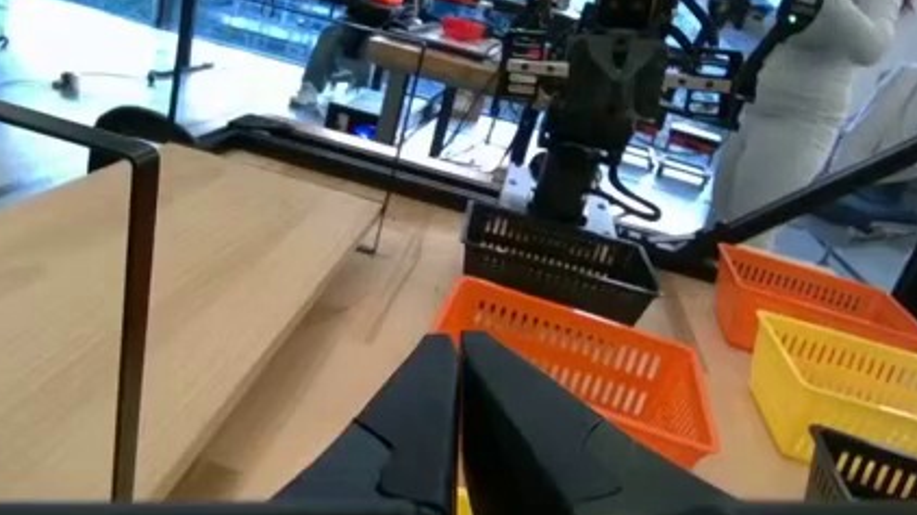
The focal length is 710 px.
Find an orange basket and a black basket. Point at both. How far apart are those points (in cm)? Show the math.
Orange basket: at (631, 372), depth ≈ 42.9 cm
Black basket: at (863, 472), depth ≈ 36.8 cm
Gap across the image ≈ 11.2 cm
Depth gap = 42.9 - 36.8 = 6.1 cm
Distance = √(gap across the image² + depth gap²) = √(11.2² + 6.1²) = 12.8 cm
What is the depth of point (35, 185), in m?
2.670
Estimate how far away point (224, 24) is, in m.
4.563
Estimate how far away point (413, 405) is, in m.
0.079
